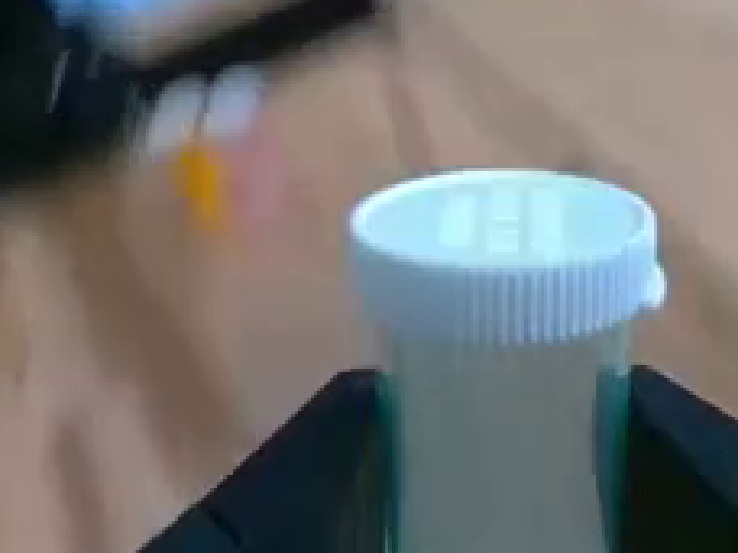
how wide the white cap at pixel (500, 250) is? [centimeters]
2.7 cm
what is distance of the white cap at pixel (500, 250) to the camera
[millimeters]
91 mm
